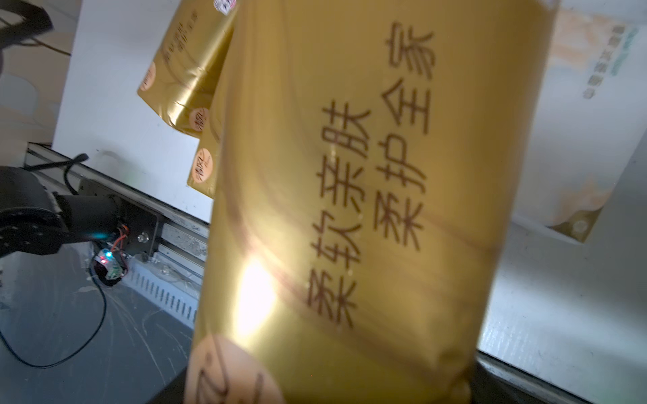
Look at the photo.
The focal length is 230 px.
1. What is the direct line distance between pixel <176, 340> and pixel <580, 273> (centimeters)? A rough figure will do.
Best guess: 46 cm.
2. Determine whether pixel <580, 273> is positioned farther from the camera than pixel <176, 340>. Yes or no?
No
3. I want to know how far pixel <152, 270> is from the camera. [centimeters] A rough figure will do.
34 cm.
